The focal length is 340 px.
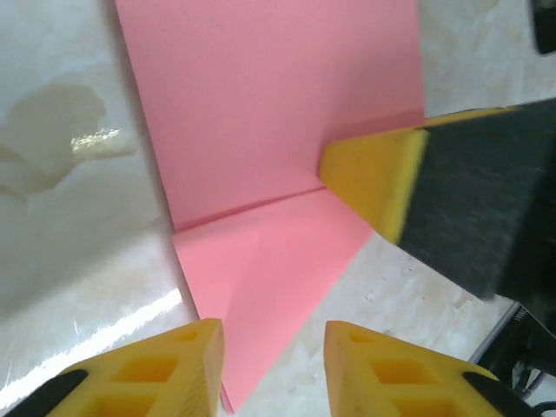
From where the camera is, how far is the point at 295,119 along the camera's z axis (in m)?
0.148

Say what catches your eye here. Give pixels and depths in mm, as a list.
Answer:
- pale stain (52, 139): 101 mm
- paper (269, 113): 141 mm

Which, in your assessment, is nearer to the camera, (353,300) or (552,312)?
(552,312)

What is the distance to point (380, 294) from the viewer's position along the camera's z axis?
212mm

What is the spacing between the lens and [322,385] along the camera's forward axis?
0.193m

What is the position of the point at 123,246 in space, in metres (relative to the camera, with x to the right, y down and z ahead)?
(-0.051, 0.012, 0.118)

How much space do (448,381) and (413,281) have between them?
0.603 feet

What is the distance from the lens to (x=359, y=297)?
20.0 cm

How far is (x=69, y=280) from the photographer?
0.109 meters

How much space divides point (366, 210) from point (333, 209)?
6.8 cm

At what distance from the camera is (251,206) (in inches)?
5.63

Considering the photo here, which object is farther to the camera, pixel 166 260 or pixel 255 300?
pixel 255 300

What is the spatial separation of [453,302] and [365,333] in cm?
23.3

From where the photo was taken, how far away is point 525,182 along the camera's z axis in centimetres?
8.4

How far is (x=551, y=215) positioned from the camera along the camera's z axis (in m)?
0.088

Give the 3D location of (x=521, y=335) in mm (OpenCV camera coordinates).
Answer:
(256, 128, 347)

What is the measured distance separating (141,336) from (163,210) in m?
0.048
